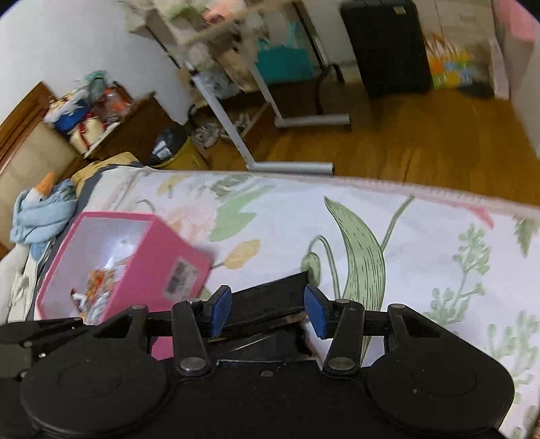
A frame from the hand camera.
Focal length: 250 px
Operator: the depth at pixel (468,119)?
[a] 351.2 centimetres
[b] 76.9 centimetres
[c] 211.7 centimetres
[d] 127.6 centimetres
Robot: [b] 76.9 centimetres
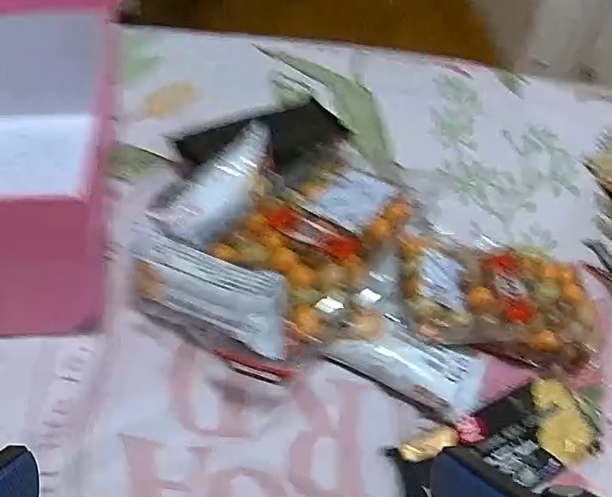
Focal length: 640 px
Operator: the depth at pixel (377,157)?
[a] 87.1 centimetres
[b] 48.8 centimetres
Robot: [b] 48.8 centimetres
